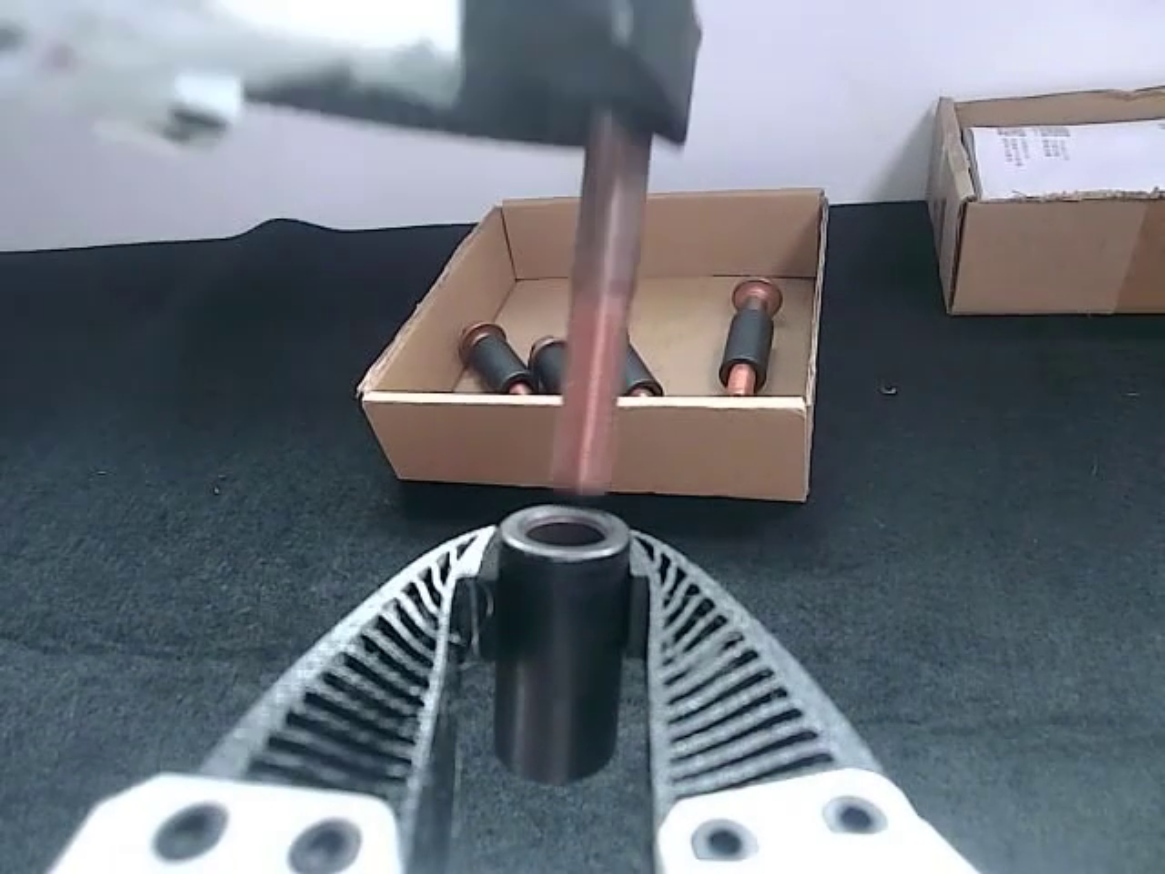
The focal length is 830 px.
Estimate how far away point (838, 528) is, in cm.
27.4
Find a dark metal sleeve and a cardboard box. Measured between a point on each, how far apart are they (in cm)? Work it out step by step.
Dark metal sleeve: pixel (565, 556), depth ≈ 11.2 cm
Cardboard box: pixel (694, 441), depth ≈ 26.8 cm
Difference in the image plane ≈ 4.2 cm
Depth difference = 26.8 − 11.2 = 15.6 cm
Straight-line distance = √(difference in the image plane² + depth difference²) = √(4.2² + 15.6²) = 16.2 cm
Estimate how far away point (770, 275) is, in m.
0.389
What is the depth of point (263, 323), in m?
0.490
